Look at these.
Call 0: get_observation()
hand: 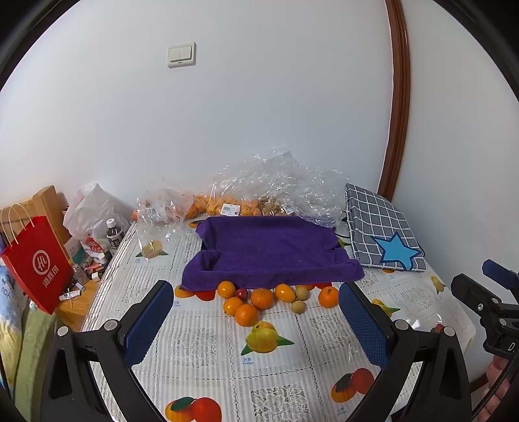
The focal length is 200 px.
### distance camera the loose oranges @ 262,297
339 mm

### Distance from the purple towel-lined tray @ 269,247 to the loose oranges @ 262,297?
176 mm

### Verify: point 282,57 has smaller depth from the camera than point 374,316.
Nope

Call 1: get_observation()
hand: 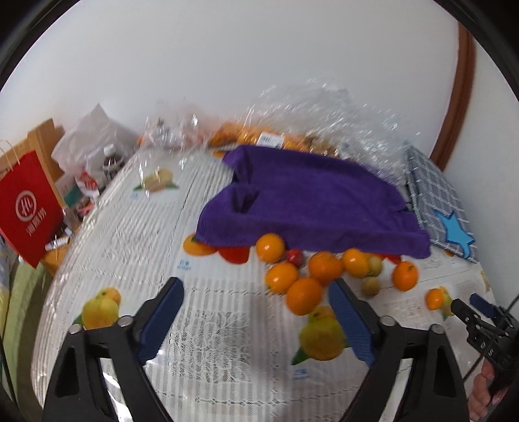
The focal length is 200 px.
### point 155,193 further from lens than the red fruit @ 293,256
Yep

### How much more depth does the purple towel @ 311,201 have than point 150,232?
75 mm

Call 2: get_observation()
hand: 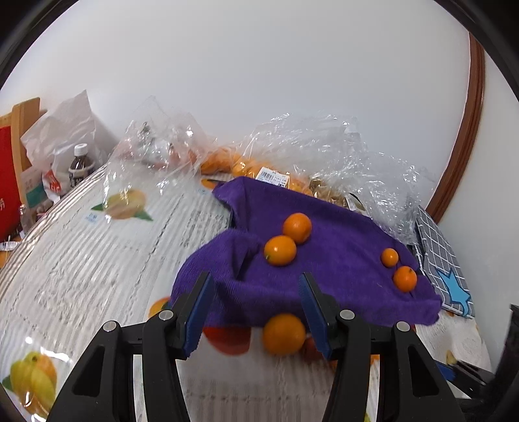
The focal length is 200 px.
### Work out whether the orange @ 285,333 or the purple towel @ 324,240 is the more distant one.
The purple towel

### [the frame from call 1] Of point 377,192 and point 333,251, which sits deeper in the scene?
Point 377,192

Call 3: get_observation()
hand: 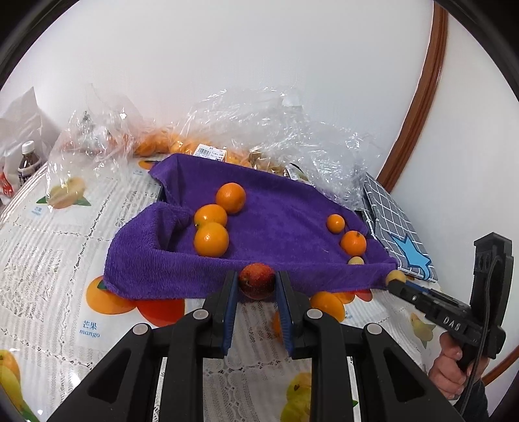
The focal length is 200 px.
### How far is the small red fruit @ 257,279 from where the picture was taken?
114 mm

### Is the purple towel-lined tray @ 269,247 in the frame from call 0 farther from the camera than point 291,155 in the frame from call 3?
Yep

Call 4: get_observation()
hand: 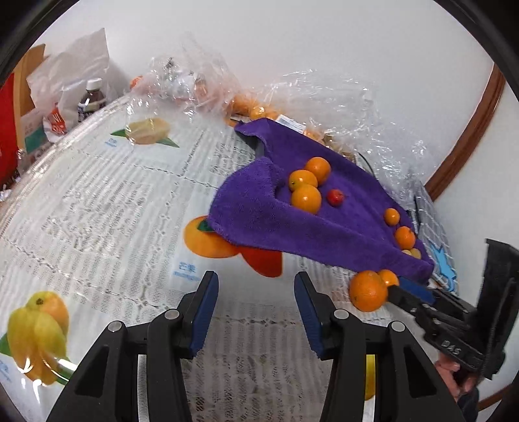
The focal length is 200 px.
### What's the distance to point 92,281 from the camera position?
89 mm

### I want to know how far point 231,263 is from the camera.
142 mm

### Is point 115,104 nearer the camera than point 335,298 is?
Nope

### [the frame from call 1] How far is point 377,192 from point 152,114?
526 mm

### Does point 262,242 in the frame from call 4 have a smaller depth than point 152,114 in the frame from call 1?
Yep

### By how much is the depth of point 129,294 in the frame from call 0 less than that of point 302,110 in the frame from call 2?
60 mm

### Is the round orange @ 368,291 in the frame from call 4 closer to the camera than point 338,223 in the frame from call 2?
Yep

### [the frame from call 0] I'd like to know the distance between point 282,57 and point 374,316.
695 mm

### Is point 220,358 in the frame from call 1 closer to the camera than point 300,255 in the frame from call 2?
Yep

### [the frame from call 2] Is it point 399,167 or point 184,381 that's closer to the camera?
Point 184,381

